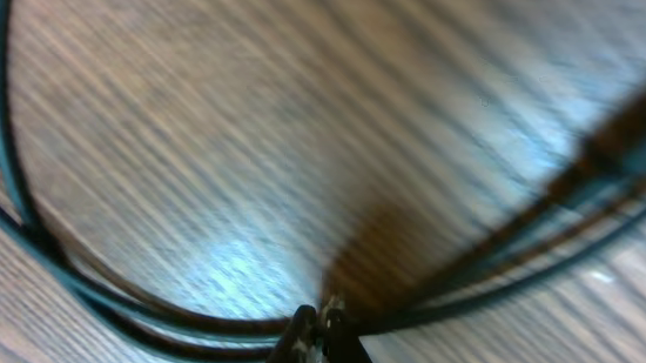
Distance from camera to the spot at (67, 165): does it exceed 80mm? Reply YES or NO.
YES
Does the spot at (546, 181) sit beyond the 46mm mark from the camera? Reply YES or NO.
YES
Estimate depth: the spot at (190, 7). No need to be exact.
Around 91mm.
what is distance of the spot at (234, 40) to the camera
No need to be exact.
The depth is 91mm.
How far into the scene is the spot at (69, 44), counting from the camera? No need to be exact.
It's 98mm away.
